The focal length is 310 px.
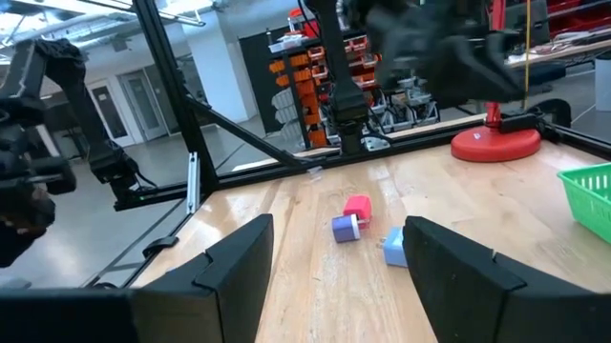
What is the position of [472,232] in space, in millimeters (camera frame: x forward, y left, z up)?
(374, -201, -72)

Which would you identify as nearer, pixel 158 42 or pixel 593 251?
pixel 593 251

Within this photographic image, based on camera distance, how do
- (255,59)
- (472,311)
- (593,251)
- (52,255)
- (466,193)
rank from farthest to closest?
(255,59)
(52,255)
(466,193)
(593,251)
(472,311)

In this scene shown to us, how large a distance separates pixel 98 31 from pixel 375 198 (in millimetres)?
5373

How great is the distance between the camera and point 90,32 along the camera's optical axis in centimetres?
436.9

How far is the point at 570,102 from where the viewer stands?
9.740 ft

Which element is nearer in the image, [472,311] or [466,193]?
[472,311]

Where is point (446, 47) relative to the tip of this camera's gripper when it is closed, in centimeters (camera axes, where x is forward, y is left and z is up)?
(19.6, -12.8, 14.5)

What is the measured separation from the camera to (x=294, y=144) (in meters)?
2.911

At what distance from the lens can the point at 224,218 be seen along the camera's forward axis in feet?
1.956

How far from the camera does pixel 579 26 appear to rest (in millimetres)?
3579

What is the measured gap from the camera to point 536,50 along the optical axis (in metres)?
2.105

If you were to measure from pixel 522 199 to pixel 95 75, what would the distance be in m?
5.569

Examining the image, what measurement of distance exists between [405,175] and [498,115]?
207 mm

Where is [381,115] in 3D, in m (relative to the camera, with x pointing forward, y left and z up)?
(2.227, -0.538, 0.421)

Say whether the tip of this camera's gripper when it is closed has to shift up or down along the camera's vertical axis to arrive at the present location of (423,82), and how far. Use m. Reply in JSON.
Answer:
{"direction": "up", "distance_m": 0.116}

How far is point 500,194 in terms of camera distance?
1.424 feet

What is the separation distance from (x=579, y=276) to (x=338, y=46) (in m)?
0.532

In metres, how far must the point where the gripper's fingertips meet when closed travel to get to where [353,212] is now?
0.337

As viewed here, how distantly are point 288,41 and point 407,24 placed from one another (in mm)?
2262

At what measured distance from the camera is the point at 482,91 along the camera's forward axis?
0.963ft

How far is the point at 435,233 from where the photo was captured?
86 millimetres

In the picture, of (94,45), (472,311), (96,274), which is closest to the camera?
(472,311)

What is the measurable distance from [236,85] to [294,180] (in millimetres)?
4957

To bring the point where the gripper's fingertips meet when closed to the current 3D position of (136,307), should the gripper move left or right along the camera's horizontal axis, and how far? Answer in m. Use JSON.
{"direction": "left", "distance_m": 0.030}

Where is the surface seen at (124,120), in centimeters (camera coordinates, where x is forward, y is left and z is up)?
(474.0, 282.3, 82.8)

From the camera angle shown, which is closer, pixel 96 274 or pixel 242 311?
pixel 242 311
